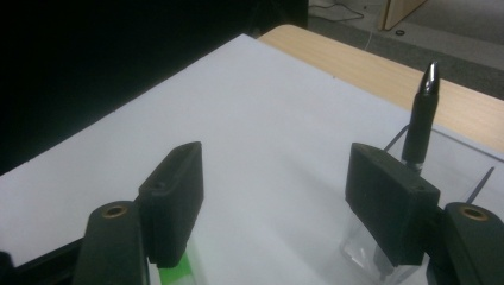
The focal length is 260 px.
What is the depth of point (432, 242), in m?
0.067
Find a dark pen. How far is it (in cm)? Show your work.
Pixel: (420, 121)
Opposite edges: (412, 113), (432, 118)
Size in the image = √((432 - 412)² + (118 - 113)²) = 21 px
True size ≈ 1.0 cm
Distance from the camera = focal length × true size / size in the image = 260 × 1.0 / 21 = 12.4 cm
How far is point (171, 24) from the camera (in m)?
1.017
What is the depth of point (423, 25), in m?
1.491
